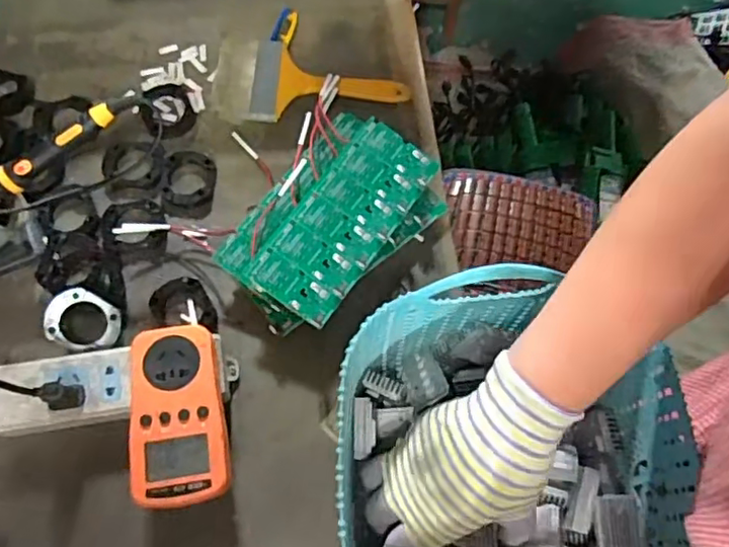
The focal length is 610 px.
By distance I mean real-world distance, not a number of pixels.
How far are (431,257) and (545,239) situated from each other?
0.35 metres

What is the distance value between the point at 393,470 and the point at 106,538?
0.24 meters

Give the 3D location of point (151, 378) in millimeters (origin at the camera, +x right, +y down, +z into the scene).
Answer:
(-159, 78, 455)

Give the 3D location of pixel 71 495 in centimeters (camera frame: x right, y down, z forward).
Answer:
(-23.3, 17.6, 48.3)

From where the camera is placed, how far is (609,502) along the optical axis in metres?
0.43

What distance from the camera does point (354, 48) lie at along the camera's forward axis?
0.66 meters

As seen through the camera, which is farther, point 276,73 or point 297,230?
point 276,73

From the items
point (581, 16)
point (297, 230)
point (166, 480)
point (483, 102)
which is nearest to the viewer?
point (166, 480)

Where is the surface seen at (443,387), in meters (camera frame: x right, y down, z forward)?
(0.062, 0.089, 0.476)

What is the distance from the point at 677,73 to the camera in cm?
144.0

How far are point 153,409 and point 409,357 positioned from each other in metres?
0.20

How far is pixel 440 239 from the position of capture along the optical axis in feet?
1.93

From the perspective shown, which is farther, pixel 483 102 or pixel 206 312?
pixel 483 102

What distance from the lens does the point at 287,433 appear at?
50.9cm

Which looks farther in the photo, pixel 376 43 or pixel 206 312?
pixel 376 43

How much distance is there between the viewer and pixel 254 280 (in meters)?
0.51

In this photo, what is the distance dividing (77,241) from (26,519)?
0.23 meters

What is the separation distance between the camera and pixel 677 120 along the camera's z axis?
1.40 meters

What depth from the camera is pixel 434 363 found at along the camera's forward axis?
19.12 inches

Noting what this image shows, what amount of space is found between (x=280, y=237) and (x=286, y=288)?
4.5 cm

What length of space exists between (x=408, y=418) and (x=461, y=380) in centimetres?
5.2

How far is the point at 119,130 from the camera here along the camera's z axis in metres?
0.60

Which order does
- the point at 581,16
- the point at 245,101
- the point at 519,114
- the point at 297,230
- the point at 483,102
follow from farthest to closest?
the point at 581,16 → the point at 483,102 → the point at 519,114 → the point at 245,101 → the point at 297,230
